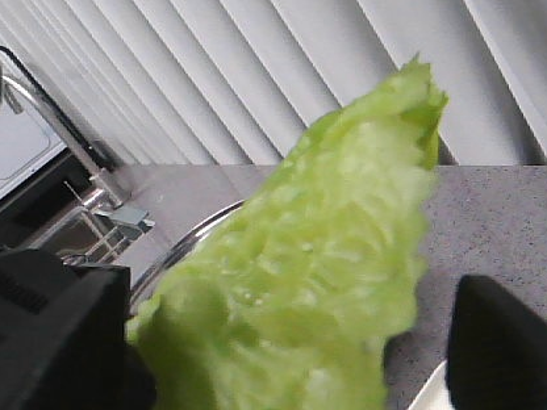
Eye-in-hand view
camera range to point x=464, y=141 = 77 centimeters.
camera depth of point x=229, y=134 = 128 centimeters.
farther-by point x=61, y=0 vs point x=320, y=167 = 117 centimeters.
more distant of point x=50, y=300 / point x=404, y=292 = Point x=50, y=300.
